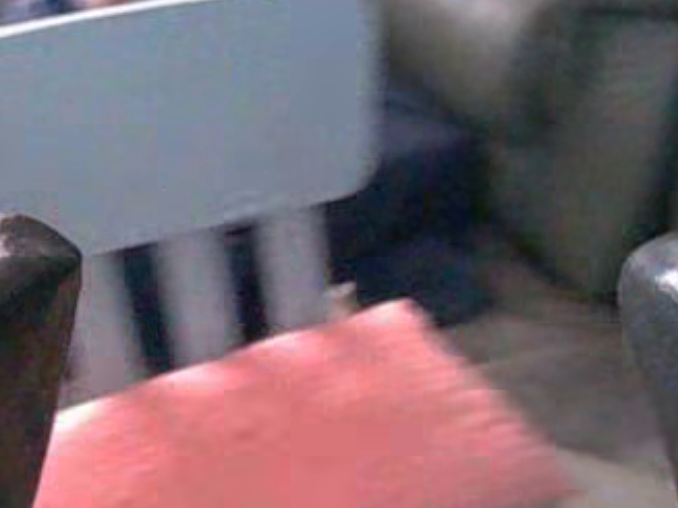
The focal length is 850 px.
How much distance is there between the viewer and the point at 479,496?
1.932ft

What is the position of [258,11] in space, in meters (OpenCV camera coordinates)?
(-0.060, -0.180, 0.613)

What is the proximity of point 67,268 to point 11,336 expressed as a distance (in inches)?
0.62

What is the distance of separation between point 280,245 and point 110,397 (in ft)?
0.598

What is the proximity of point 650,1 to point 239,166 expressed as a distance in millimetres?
512

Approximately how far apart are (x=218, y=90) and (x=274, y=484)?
0.940ft

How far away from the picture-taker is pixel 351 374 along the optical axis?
668mm

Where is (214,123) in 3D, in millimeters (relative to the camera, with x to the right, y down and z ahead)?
(-95, -99, 627)

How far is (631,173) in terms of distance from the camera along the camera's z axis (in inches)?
39.16

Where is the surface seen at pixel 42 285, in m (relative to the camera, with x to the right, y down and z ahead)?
(-0.031, 0.003, 0.086)

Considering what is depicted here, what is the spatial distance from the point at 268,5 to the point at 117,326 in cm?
27.7

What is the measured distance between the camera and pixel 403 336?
2.365 feet

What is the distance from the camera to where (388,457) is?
1.979 feet

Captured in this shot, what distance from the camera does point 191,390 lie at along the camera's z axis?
2.117 feet

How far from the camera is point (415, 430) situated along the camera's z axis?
0.624 m

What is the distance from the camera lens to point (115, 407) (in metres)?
0.636

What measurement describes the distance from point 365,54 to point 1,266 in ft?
1.971

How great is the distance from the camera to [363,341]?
27.97 inches
